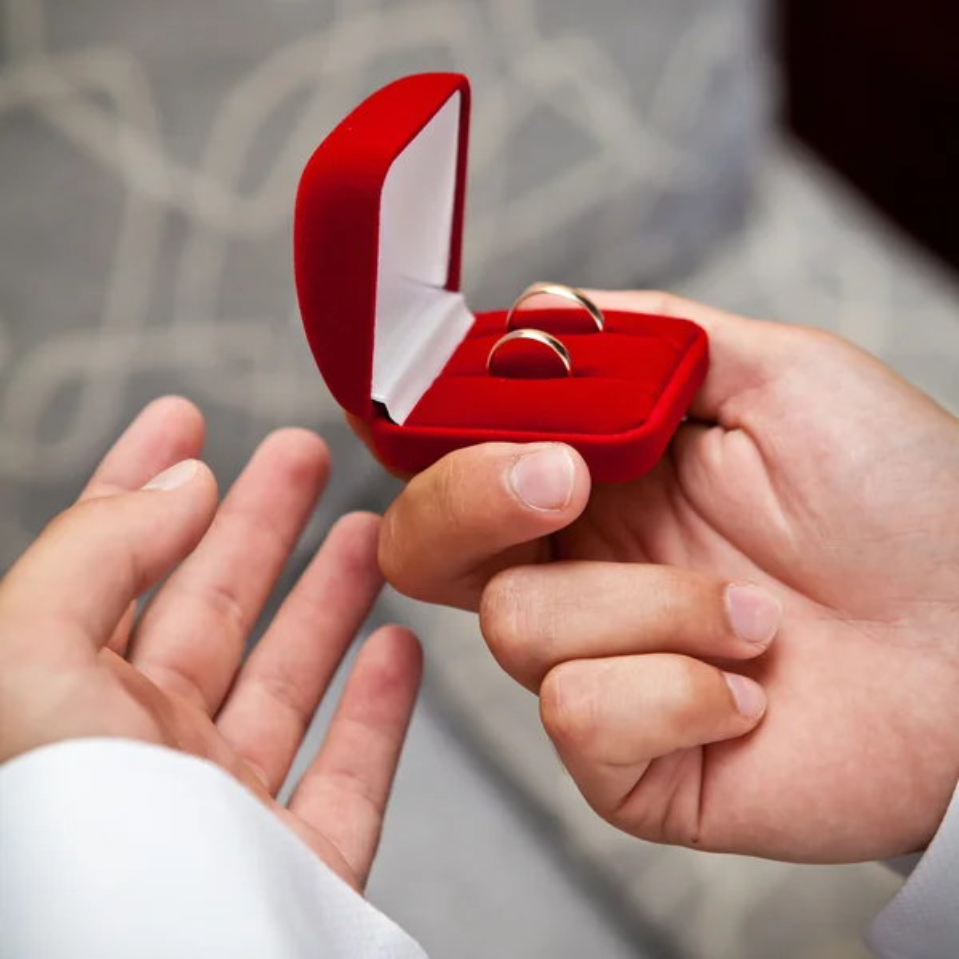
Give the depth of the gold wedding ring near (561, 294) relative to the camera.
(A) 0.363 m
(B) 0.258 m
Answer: A
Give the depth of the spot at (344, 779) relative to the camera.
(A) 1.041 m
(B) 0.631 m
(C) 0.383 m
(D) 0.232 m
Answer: C
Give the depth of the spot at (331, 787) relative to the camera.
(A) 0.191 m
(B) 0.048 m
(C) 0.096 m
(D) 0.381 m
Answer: D
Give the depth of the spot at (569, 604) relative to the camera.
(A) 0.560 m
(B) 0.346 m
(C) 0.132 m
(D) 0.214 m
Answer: B
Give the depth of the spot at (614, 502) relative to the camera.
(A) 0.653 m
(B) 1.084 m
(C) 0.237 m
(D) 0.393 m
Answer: D
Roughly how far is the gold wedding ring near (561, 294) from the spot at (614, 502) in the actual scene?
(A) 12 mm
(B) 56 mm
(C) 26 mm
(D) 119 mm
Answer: B
